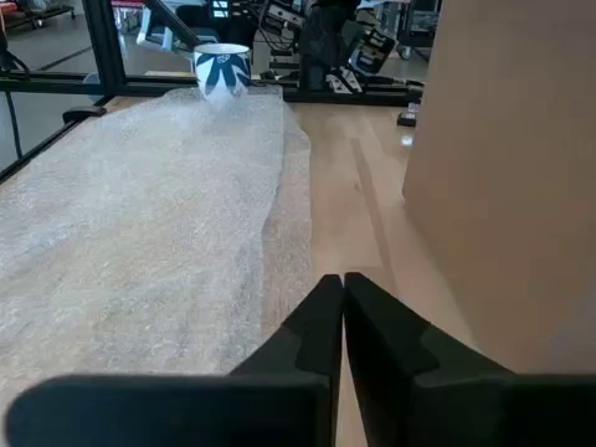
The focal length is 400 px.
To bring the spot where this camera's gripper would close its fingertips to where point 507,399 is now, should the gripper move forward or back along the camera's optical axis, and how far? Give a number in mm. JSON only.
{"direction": "back", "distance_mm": 73}

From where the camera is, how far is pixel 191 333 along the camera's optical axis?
0.937 feet

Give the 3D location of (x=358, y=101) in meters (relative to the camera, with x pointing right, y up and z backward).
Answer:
(0.111, 0.224, -0.738)

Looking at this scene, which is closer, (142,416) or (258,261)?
(142,416)

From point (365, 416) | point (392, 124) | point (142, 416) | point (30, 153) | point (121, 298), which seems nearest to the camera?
point (142, 416)

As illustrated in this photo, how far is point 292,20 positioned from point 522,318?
1.640 ft

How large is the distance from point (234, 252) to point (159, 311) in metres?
0.09

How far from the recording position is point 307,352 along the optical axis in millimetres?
63

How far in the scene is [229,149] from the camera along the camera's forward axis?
553 mm

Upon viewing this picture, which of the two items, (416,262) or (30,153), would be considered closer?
(416,262)

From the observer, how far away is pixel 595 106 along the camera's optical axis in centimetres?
17.8

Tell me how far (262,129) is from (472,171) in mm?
391

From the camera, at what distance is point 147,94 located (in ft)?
2.45

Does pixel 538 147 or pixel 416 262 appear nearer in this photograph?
pixel 538 147

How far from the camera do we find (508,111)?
0.808 feet

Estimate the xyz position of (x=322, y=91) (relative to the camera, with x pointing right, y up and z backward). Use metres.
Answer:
(0.045, 0.242, -0.738)

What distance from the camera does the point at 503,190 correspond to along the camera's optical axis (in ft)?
0.83

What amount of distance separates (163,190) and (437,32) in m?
0.32

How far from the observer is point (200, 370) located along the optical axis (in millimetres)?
260

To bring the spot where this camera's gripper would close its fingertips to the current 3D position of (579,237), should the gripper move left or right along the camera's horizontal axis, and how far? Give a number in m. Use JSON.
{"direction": "right", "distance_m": 0.123}

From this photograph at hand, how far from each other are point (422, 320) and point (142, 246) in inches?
13.15

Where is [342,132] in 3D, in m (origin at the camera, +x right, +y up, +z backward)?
(0.068, 0.142, -0.626)

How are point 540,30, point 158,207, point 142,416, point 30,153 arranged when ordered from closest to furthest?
point 142,416 → point 540,30 → point 158,207 → point 30,153

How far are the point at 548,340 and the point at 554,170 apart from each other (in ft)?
0.30

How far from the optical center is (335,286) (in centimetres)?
9.4

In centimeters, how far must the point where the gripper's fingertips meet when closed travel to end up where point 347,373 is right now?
17.2

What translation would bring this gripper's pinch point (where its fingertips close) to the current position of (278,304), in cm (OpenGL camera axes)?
(-2.7, -4.4, -20.3)
